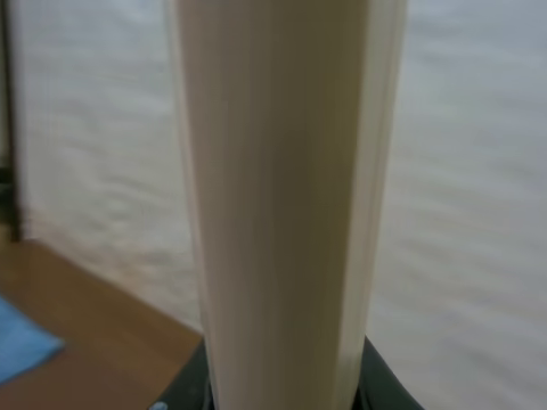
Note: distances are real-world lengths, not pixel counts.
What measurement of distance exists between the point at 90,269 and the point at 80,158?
0.870 ft

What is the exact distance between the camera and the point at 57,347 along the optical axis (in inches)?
25.55

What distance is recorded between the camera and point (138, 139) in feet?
2.42

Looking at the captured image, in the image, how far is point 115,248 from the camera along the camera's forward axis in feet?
2.75

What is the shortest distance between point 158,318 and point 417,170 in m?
0.58

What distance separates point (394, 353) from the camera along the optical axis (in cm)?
51.7

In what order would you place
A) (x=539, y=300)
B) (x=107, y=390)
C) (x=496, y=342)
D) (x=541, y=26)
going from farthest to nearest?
(x=107, y=390) > (x=496, y=342) > (x=539, y=300) > (x=541, y=26)

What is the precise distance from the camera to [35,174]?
974mm

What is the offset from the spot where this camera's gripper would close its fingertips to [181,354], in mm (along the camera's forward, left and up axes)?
(573, 167, -234)

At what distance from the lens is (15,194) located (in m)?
1.05

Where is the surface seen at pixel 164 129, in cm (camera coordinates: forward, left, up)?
(69.4, 20.0, 14.0)

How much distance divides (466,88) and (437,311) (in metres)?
0.28

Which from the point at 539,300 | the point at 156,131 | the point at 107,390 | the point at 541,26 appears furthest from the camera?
the point at 156,131

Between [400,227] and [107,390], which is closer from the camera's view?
[400,227]

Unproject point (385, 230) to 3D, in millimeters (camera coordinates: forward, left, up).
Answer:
(500, -152, -35)

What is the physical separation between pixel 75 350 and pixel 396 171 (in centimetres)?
61.5

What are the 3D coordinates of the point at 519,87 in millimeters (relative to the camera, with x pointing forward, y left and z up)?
(396, -266, 128)

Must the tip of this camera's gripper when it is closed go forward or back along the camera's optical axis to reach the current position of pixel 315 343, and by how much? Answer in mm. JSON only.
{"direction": "back", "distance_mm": 38}

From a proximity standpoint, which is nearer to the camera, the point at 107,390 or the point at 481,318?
the point at 481,318

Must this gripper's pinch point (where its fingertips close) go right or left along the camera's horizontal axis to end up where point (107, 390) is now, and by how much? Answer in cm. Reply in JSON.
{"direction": "left", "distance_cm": 26.1}

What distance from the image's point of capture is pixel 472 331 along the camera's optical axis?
0.46 meters

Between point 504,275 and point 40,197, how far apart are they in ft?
3.41

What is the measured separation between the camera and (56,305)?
0.78 meters

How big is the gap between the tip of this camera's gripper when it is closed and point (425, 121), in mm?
423

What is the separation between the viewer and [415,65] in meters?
0.45

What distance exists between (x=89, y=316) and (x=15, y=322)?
125 millimetres

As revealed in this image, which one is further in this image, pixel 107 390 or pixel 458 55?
pixel 107 390
